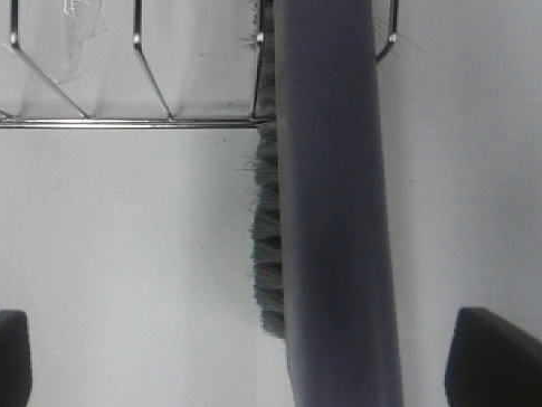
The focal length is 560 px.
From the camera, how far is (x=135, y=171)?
0.28m

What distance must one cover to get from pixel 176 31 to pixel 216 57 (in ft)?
0.08

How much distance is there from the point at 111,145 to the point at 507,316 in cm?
21.6

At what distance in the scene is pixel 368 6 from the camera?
0.599 ft

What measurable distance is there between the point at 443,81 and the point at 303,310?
6.75 inches

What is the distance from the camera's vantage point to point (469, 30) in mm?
288

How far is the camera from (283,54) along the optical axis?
0.19m

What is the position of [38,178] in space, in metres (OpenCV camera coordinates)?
(-0.116, -0.013, 0.274)

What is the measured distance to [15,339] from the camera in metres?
0.11

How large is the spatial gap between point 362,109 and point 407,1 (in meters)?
0.14

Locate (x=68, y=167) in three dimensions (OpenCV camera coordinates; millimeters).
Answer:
(-101, -18, 275)

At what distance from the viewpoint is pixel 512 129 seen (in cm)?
28.9

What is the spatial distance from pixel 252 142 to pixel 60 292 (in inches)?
4.78

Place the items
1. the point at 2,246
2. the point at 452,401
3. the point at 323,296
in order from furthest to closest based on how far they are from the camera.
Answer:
1. the point at 2,246
2. the point at 323,296
3. the point at 452,401

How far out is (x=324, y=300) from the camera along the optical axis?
164 millimetres

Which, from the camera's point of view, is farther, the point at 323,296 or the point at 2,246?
the point at 2,246

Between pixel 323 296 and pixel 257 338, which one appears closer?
pixel 323 296

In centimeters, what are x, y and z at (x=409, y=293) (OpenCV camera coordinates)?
(6.9, 4.5, 28.5)

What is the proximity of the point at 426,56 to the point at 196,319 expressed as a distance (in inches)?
6.89

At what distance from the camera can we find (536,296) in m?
0.29

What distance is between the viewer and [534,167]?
0.29m

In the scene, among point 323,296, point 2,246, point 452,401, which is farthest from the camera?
point 2,246
